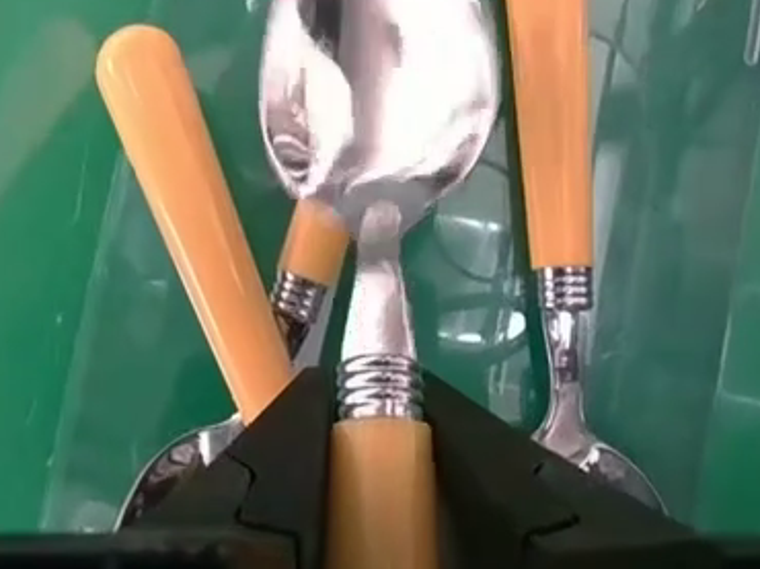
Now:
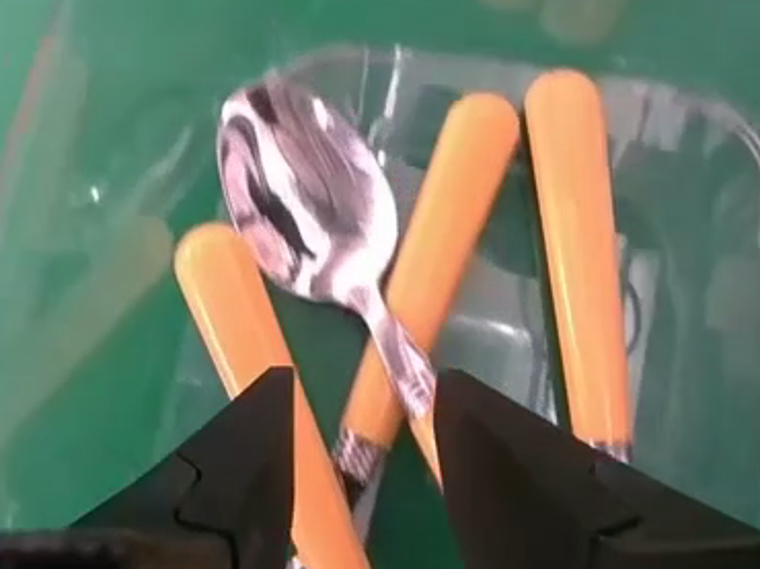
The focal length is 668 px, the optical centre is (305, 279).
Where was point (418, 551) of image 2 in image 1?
hidden
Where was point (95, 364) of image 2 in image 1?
[11, 200]
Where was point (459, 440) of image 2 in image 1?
on the gripper
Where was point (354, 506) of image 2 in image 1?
[294, 344]
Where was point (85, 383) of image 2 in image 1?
[0, 221]
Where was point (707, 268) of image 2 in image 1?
[686, 80]
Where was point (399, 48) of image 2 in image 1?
out of view
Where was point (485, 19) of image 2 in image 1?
out of view
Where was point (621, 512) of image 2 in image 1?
on the gripper
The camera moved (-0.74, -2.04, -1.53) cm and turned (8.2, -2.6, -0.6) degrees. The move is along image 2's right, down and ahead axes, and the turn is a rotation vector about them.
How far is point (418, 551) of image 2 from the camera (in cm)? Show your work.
Match in image 1: hidden, so can't triangulate
Depth ≈ 16.5 cm
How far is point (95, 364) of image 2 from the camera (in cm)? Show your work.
Match in image 1: (11, 200)
Lens distortion: small
Without the rotation = (11, 200) rotated by (-8.2, 2.6, 0.6) degrees = (49, 294)
Parallax in y = 294 − 364 = -70 px
Pixels from centre = 294 − 279 = 15 px
Depth = (focal length × move down − pixels from centre × move ahead) ÷ parallax = (668 × (-2.04) − 15 × (-1.53)) ÷ (-70) = (-1362.72 − (-22.95)) ÷ (-70) = -1339.77 ÷ (-70) = 19.1 cm
